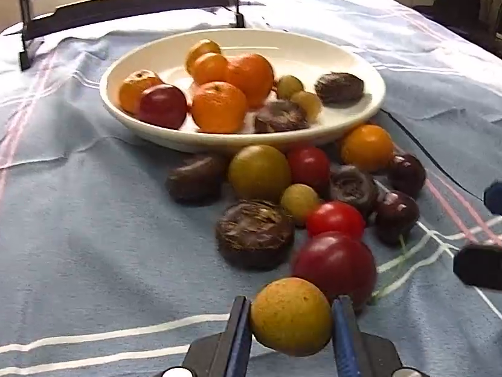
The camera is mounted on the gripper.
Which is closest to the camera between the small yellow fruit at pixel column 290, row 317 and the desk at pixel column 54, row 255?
small yellow fruit

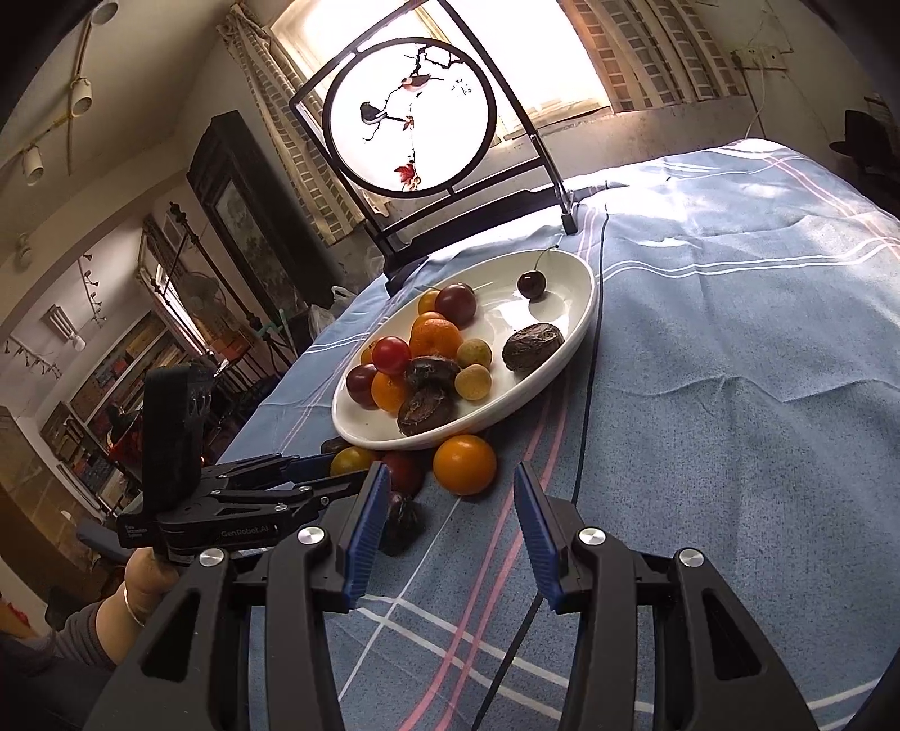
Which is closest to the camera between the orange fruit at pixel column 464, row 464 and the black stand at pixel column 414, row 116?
orange fruit

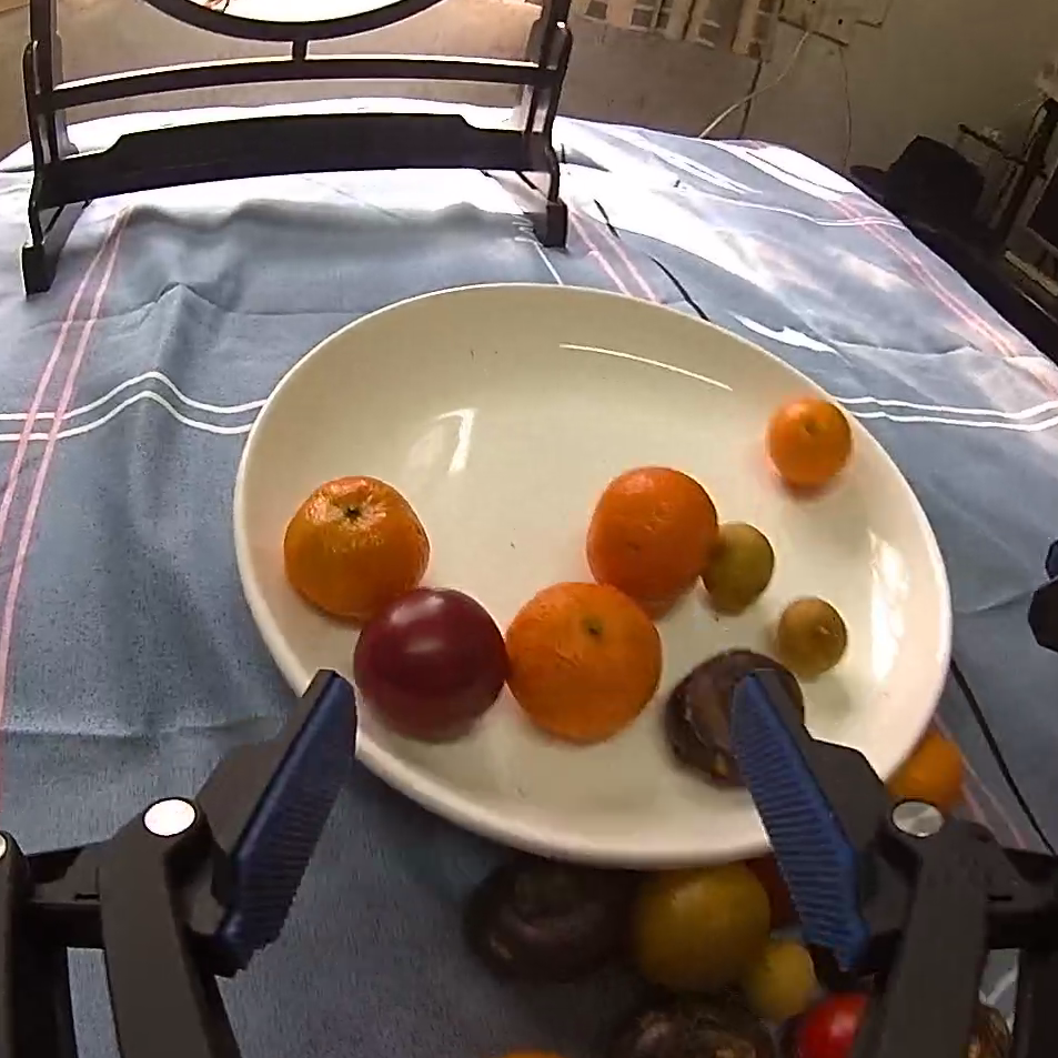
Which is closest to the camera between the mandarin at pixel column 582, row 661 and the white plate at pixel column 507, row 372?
mandarin

